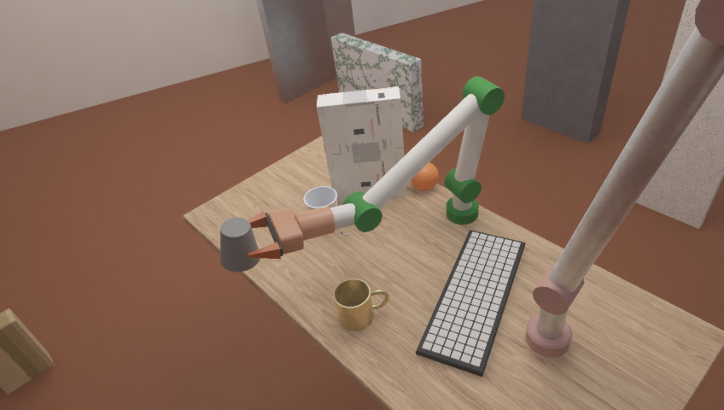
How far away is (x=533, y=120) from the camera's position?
273.3cm

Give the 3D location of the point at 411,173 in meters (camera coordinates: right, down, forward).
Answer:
(0.104, -0.065, 1.065)

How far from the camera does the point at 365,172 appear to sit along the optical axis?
4.267 feet

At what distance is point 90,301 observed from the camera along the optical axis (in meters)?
2.108

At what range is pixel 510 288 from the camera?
1.078 metres

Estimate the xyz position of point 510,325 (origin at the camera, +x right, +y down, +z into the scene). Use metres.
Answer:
(0.295, 0.239, 1.018)

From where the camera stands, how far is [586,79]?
238.3cm

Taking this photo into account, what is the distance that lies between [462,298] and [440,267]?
0.108 metres

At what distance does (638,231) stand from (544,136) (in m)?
0.760

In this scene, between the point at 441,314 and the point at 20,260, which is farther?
the point at 20,260

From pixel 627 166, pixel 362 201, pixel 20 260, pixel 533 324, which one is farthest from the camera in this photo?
pixel 20 260

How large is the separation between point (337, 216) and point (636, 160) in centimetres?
56.7

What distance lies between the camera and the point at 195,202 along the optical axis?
2539 millimetres

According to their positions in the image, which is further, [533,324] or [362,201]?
[362,201]

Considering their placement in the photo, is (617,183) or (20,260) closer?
(617,183)

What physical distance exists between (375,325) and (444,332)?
5.66 inches

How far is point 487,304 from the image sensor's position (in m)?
1.041

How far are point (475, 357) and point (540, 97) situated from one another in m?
1.994

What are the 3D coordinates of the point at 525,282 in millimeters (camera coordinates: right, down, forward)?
(350, 165, 1095)

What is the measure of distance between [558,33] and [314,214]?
1.866m

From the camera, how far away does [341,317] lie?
103.0cm

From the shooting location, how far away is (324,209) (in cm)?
103.7

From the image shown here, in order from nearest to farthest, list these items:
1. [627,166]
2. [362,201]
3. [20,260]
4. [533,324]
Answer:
[627,166] < [533,324] < [362,201] < [20,260]
